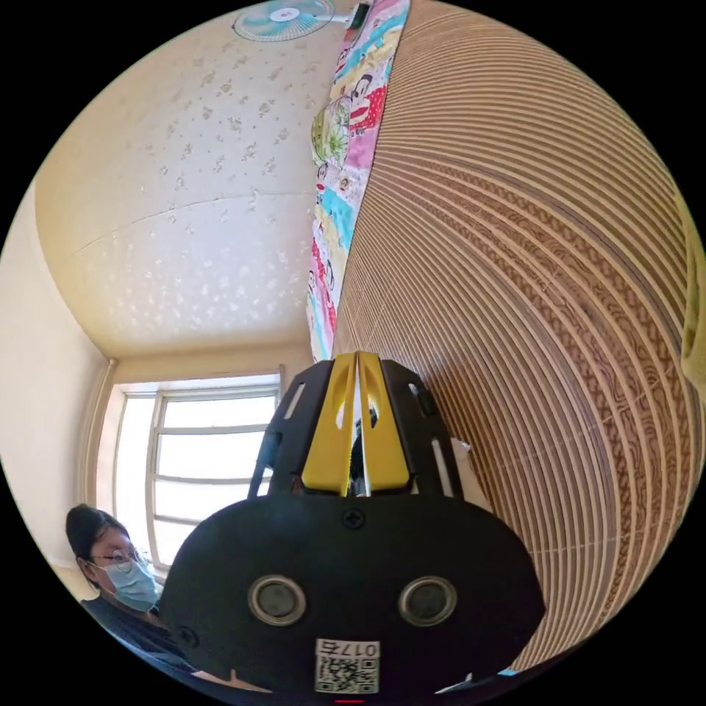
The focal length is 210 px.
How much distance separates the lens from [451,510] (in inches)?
1.74

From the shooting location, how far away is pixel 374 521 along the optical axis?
43mm

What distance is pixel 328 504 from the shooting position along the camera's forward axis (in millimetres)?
47

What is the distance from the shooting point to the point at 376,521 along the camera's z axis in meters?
0.04

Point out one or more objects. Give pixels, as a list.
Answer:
- window (198,456)
- fan (284,15)
- yellow cloth (694,309)
- person (109,573)
